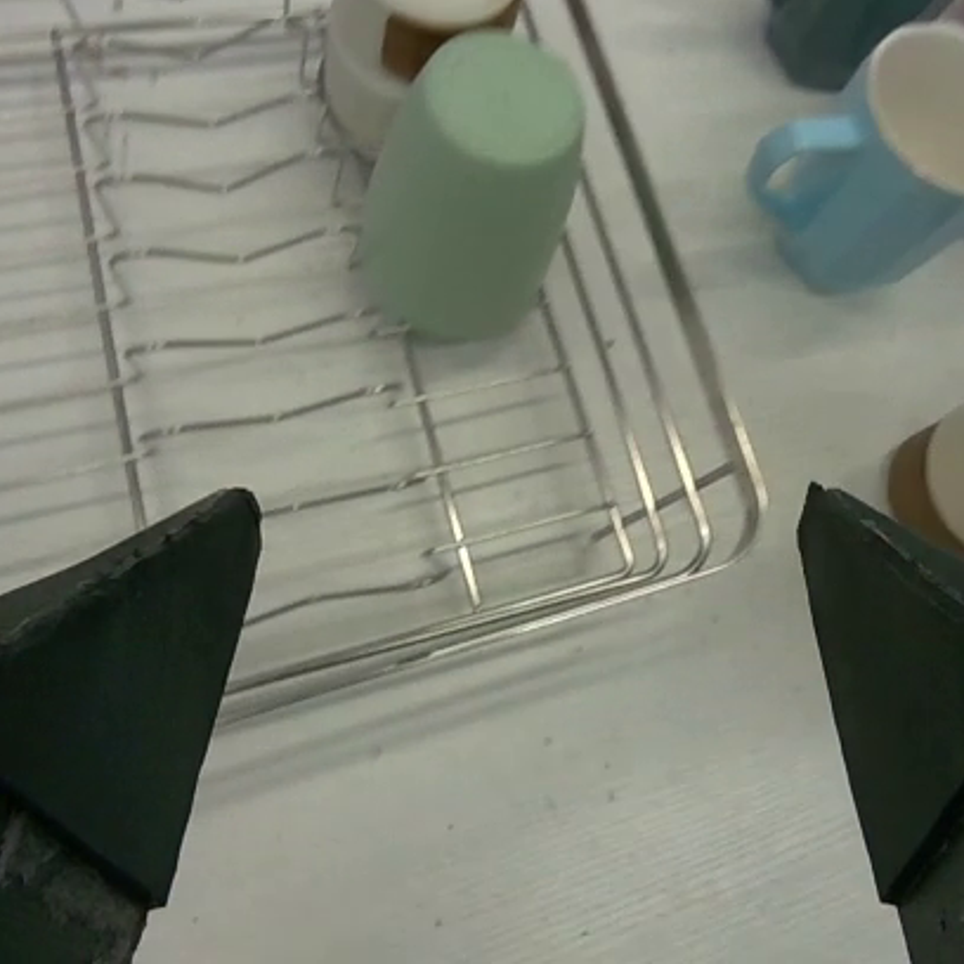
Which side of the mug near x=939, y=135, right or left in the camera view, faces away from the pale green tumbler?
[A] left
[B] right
[B] right
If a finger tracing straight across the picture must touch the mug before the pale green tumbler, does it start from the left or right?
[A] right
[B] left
[A] right
